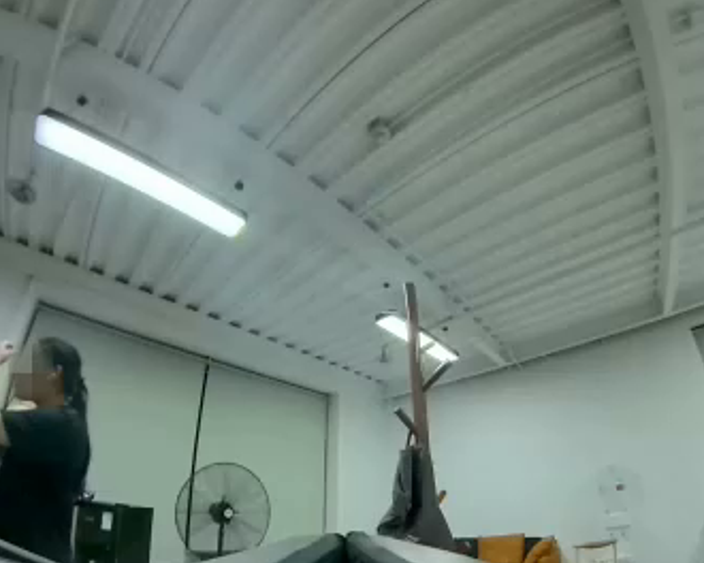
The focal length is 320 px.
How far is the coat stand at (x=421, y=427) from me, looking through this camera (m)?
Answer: About 0.76 m
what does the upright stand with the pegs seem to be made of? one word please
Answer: wood
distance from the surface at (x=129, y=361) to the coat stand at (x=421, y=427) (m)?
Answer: About 3.85 m
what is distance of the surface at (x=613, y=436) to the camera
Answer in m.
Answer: About 3.09 m
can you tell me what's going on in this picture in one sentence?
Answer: it's a tilted view up into a white room with a ridged ceiling, with a dark-haired person in dark clothes at the left, a round fan, and a coat stand with something dark hanging on it.
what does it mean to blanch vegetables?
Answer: boil them briefly, then chill in ice water
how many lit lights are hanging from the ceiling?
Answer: there are two lit lights.
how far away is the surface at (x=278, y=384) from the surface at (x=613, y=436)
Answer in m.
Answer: About 4.72 m
